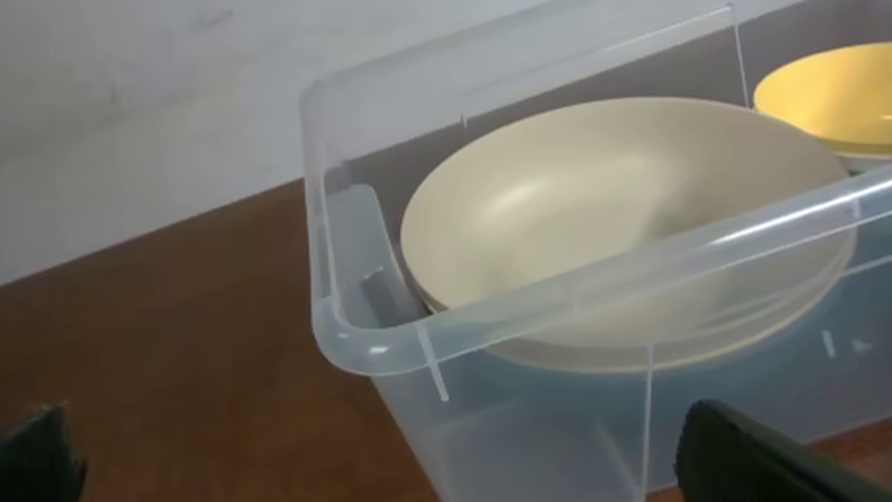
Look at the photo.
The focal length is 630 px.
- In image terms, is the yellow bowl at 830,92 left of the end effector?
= No
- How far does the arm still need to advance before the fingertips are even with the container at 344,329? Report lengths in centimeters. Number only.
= 7.8
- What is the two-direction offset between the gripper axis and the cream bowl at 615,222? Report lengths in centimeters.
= 13.2 right; 9.2 down
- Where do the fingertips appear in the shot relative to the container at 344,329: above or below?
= Below
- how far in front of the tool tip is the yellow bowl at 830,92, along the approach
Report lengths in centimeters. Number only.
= 29.3
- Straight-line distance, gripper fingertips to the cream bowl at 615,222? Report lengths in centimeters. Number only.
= 29.9
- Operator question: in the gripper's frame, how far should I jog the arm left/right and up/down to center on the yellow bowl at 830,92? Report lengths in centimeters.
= 26.3 right; 2.6 down
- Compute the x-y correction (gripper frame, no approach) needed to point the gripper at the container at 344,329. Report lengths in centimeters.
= 1.1 left; 3.8 down
